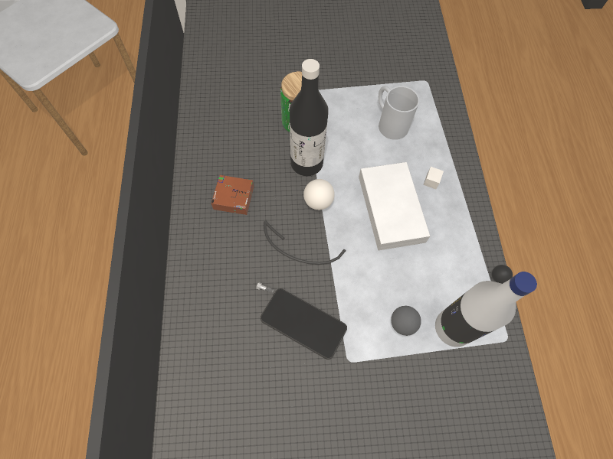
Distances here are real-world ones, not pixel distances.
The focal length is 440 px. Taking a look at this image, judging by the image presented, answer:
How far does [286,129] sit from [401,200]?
12.78 inches

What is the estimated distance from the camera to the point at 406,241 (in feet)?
3.020

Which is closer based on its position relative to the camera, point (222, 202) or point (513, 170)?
point (222, 202)

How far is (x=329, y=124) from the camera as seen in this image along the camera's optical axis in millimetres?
1075

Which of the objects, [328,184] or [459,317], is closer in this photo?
[459,317]

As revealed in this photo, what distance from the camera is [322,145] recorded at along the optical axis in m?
0.930

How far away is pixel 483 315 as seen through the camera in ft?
2.254

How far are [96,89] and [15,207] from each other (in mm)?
698

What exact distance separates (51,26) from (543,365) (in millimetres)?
2335

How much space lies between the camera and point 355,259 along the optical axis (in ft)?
3.061

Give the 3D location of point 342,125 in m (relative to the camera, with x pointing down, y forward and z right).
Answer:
(-0.254, 1.075, 0.086)

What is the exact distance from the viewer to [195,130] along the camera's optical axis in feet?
3.478

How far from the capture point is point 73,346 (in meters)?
1.696

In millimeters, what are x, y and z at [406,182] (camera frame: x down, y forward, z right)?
(-103, 969, 219)

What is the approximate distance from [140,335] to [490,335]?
2.275 feet

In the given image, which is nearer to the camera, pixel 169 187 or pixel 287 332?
pixel 287 332

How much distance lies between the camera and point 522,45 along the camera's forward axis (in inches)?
94.08

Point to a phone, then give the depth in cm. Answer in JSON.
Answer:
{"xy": [304, 323], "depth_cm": 86.7}

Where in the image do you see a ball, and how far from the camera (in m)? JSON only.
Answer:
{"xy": [319, 194], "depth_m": 0.924}
